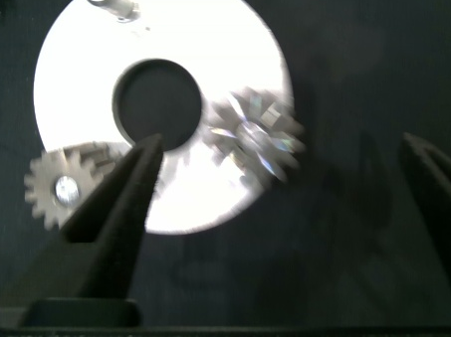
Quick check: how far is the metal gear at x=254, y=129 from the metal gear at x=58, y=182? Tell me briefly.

I get 3.8 inches.

